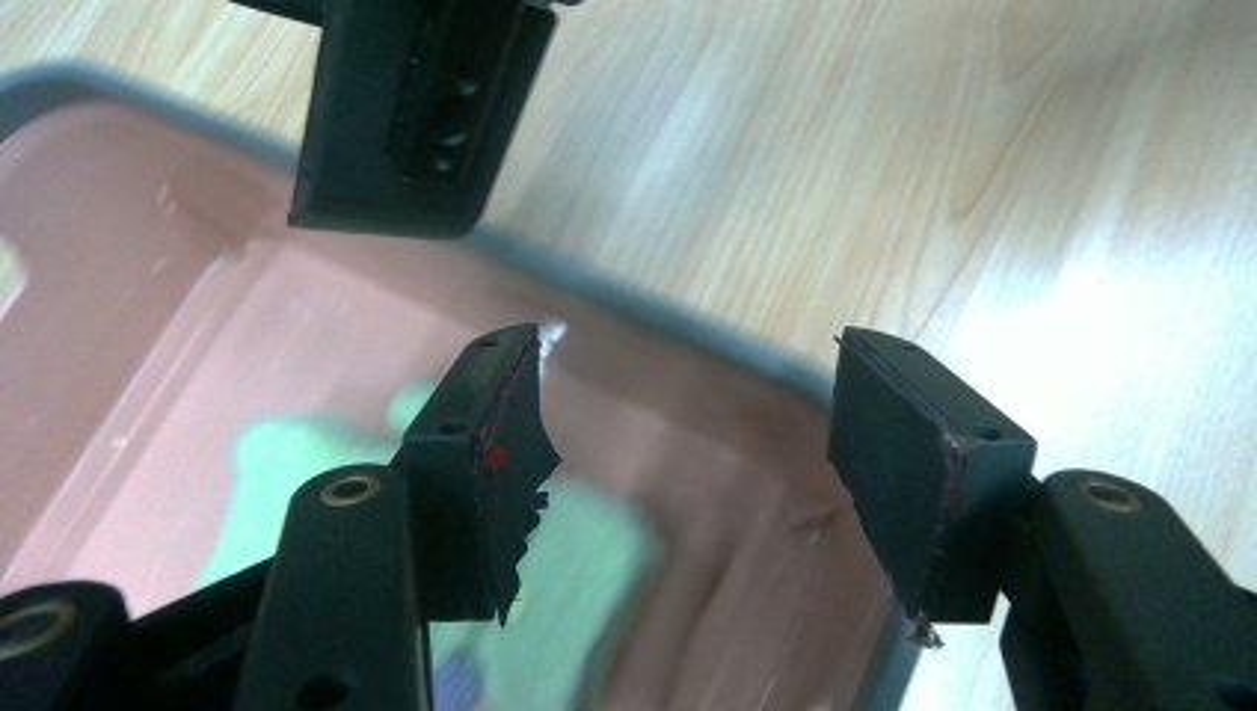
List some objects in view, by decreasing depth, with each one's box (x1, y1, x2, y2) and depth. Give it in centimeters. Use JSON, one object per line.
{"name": "pink plastic tray", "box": [0, 80, 898, 711], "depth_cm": 23.9}
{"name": "light green cloth", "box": [202, 382, 661, 711], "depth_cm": 19.9}
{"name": "light green cloth", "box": [0, 234, 27, 317], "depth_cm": 19.5}

